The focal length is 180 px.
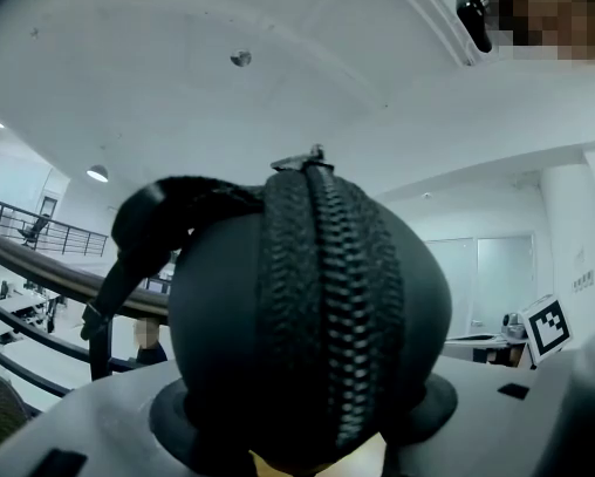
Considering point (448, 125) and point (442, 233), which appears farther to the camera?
point (442, 233)

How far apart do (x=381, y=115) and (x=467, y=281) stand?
8.749ft

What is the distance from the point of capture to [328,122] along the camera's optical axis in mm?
2455

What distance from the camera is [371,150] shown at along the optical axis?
1.936m

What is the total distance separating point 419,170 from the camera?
1.342m

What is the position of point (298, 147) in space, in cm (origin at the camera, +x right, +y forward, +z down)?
(0.4, 302.2, -163.9)

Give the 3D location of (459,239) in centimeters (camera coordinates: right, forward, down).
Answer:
(262.3, 225.9, -4.3)

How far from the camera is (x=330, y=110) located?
2.261 meters

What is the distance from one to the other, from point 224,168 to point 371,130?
3.089 metres

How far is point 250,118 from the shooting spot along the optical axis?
101.46 inches

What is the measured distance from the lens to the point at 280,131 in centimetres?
277.0

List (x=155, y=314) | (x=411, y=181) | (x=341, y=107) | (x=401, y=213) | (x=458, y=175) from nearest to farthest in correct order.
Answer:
(x=155, y=314) → (x=458, y=175) → (x=411, y=181) → (x=341, y=107) → (x=401, y=213)

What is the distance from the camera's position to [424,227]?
9.191 feet

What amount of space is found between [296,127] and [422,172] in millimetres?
2088

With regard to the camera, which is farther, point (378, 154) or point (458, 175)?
point (378, 154)

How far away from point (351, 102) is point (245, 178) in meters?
2.794

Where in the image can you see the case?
(218, 334)

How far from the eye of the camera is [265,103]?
2.309m
